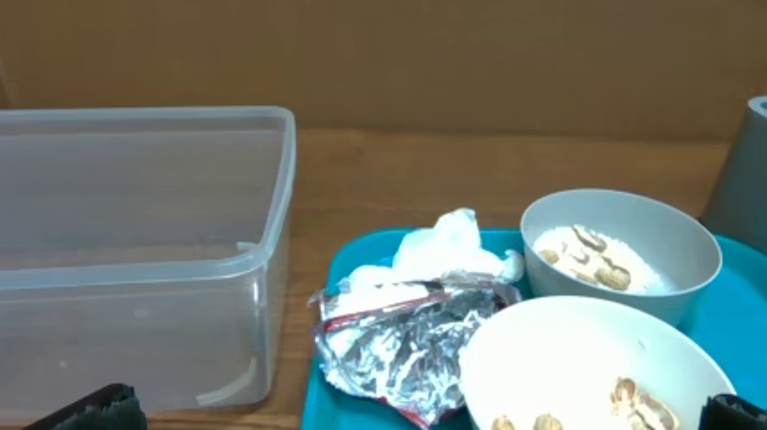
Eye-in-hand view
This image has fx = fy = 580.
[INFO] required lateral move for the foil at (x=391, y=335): Left
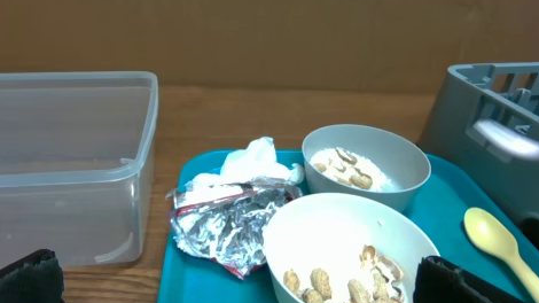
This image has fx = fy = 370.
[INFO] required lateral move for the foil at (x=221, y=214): Left
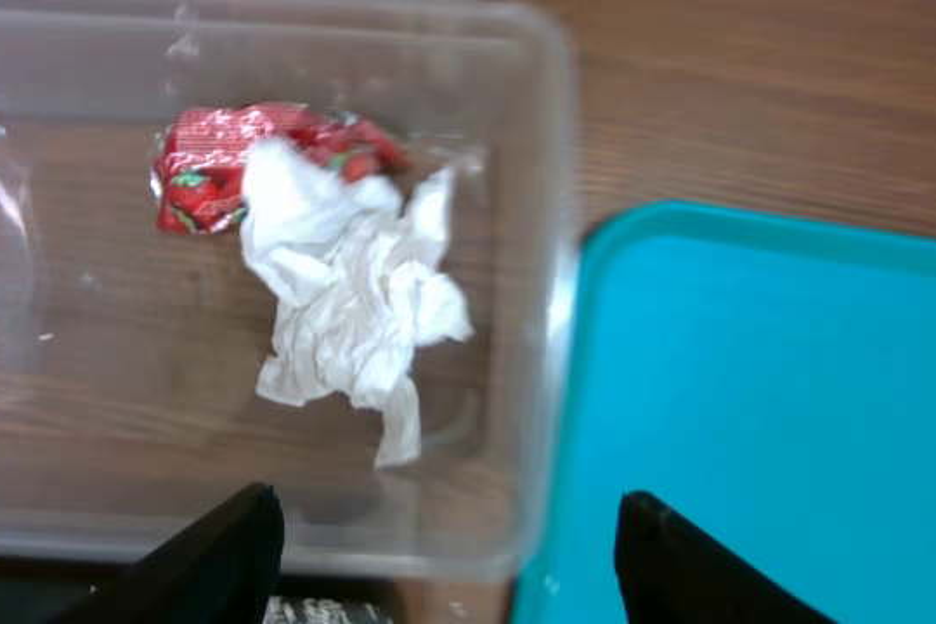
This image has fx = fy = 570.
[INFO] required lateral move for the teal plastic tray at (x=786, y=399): Right
